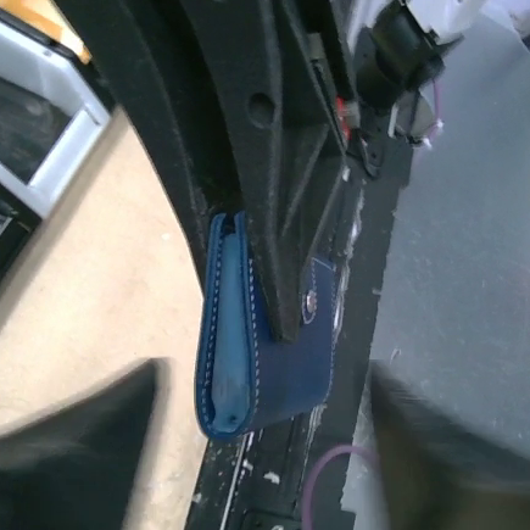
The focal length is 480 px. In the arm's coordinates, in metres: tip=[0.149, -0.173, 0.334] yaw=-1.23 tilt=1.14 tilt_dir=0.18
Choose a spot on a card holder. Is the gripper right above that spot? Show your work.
Card holder: at (255, 380)
Going straight down, the gripper lands at: (262, 370)
Offset right in the image ≈ -0.002 m
Offset up in the image ≈ -0.002 m
Image right, in the arm's axes = (cos(yaw), sin(yaw)) = (cos(-1.23), sin(-1.23)) = (0.334, -0.942)
Image up, in the arm's axes = (-sin(yaw), cos(yaw)) = (0.942, 0.334)
Move = offset right × image right + offset up × image up = -0.002 × (0.334, -0.942) + (-0.002) × (0.942, 0.334) = (-0.003, 0.001) m
Goal = tip + move = (0.149, -0.173) + (-0.003, 0.001) = (0.146, -0.172) m
Distance to move = √((-0.003)² + 0.001²) = 0.003 m
Lined up (within 0.02 m)? 0.003 < 0.02, so yes
